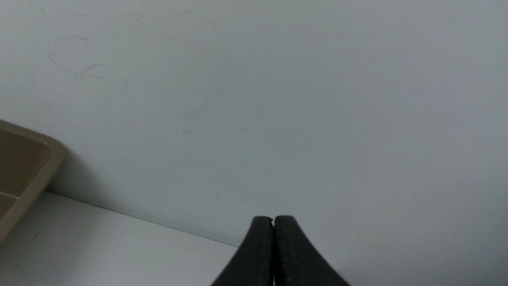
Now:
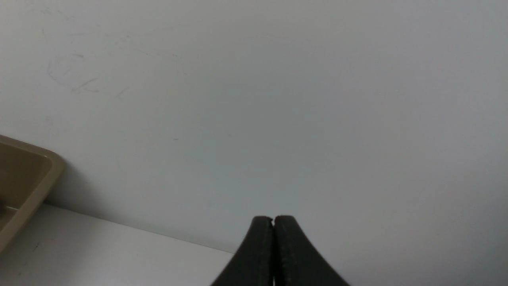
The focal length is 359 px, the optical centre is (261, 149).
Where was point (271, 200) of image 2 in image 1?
[280, 196]
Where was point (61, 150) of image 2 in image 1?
[62, 137]
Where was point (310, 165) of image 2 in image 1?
[323, 163]
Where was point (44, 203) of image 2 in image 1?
[45, 191]
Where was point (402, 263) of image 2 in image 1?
[410, 264]
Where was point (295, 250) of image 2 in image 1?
on the gripper
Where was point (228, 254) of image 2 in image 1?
[233, 248]
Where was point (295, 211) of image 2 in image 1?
[305, 209]
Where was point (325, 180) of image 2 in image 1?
[338, 179]
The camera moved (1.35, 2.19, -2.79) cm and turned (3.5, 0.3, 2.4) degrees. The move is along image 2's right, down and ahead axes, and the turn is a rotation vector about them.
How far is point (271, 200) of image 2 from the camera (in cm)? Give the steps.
Match in image 1: (280, 196)
Lens distortion: small
Without the rotation = (280, 196) rotated by (-3.5, -0.3, -2.4) degrees = (281, 218)
Disparity in y = 218 - 200 = 18 px
Pixels from centre = 218 - 149 = 69 px
Depth = (focal length * move down - pixels from centre * move ahead) / disparity = (359 * 2.19 - 69 * (-2.79)) / 18 = (786.21 - (-192.51)) / 18 = 978.72 / 18 = 54.4 cm
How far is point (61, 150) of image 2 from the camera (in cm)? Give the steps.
Match in image 1: (62, 137)
Lens distortion: small
Without the rotation = (62, 137) rotated by (-3.5, -0.3, -2.4) degrees = (60, 167)
Disparity in y = 167 - 150 = 17 px
Pixels from centre = 167 - 149 = 18 px
Depth = (focal length * move down - pixels from centre * move ahead) / disparity = (359 * 2.19 - 18 * (-2.79)) / 17 = (786.21 - (-50.22)) / 17 = 836.43 / 17 = 49.2 cm
